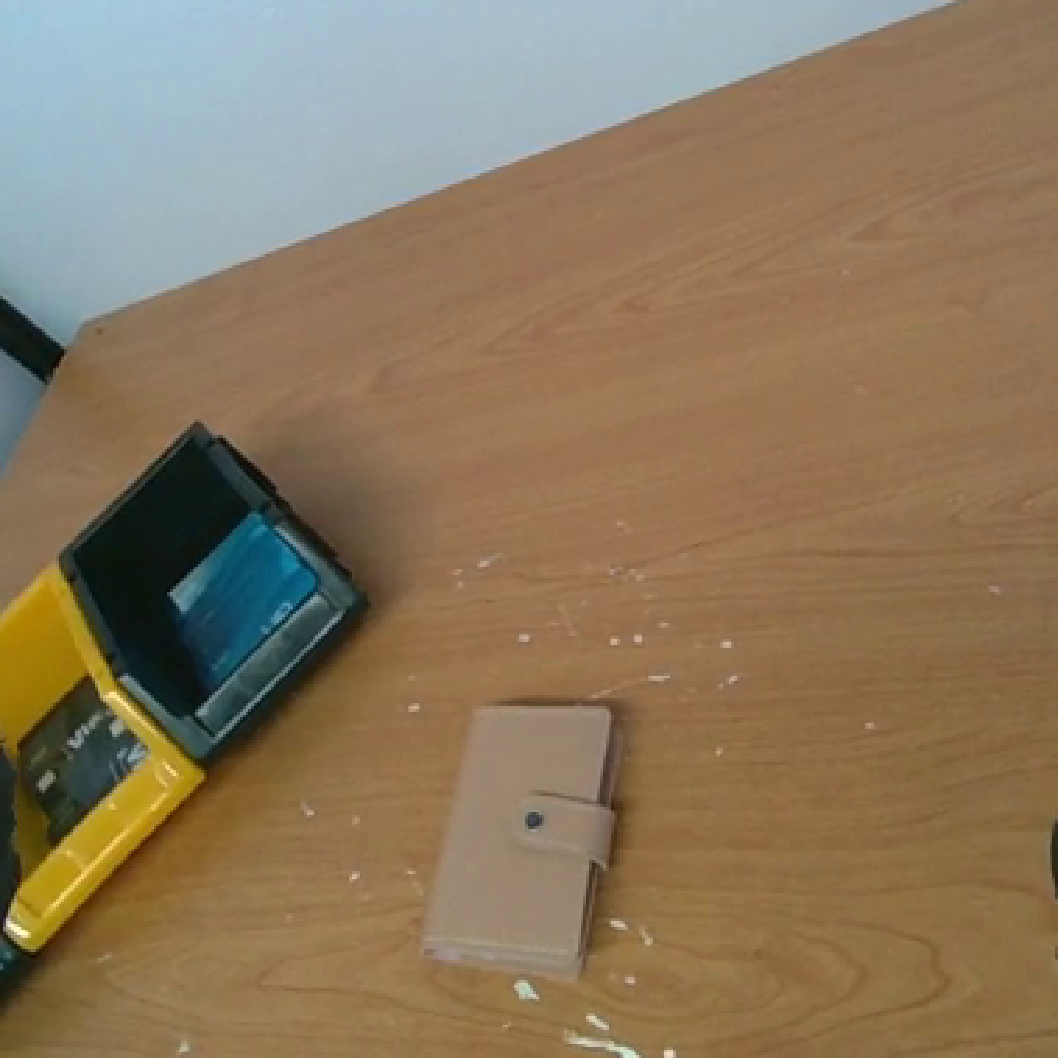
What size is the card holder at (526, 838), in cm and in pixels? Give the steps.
Physical span ≈ 10.8 cm
Edge pixels: (499, 967), (559, 706)
Span in the image = √((559 − 499)² + (967 − 706)²) = 268 px
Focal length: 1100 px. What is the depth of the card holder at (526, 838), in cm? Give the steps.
Depth = focal length × physical span / span in the image = 1100 × 10.8 / 268 = 44.3 cm
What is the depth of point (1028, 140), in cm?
59.5
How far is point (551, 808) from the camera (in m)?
0.46
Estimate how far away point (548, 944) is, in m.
0.42
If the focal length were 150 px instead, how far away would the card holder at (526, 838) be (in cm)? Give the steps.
Depth = focal length × physical span / span in the image = 150 × 10.8 / 268 = 6.0 cm
